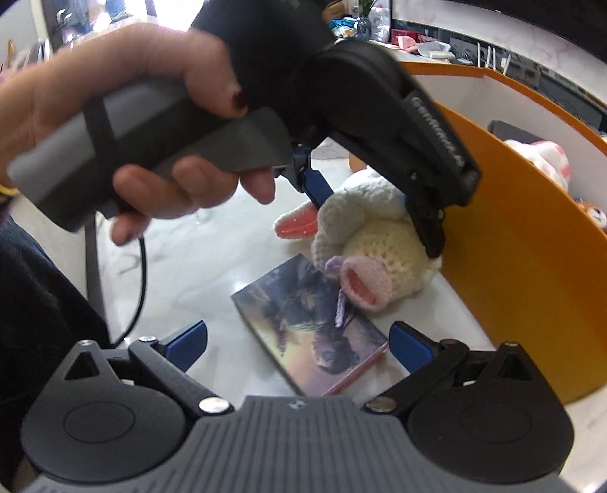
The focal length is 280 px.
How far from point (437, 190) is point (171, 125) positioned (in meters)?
0.134

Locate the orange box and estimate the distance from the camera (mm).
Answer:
(523, 265), 131 mm

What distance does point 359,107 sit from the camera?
111 mm

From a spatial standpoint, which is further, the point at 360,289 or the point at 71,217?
the point at 360,289

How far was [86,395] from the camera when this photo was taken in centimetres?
4.9

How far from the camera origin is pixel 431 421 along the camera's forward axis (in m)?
0.050

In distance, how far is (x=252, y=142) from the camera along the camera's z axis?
12.4cm

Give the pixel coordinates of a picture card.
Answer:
[307, 325]

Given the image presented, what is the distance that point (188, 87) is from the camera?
94 mm

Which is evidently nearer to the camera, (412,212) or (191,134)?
(191,134)

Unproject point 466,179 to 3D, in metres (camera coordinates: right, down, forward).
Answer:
(0.077, -0.039, 0.117)

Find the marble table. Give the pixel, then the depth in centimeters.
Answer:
(197,273), 23.1 centimeters

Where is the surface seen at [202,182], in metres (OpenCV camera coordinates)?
(-0.044, -0.033, 0.113)

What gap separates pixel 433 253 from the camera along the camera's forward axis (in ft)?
0.556

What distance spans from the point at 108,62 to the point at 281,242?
7.86 inches

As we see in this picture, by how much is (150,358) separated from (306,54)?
12.6 cm

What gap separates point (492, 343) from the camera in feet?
0.556

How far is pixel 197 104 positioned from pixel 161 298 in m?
0.170

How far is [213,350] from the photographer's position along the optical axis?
189mm
